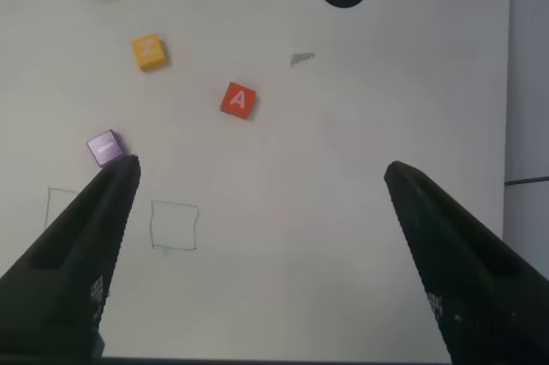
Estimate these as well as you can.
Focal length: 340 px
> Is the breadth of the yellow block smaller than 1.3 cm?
no
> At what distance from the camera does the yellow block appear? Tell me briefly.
The depth of the yellow block is 35.5 cm.
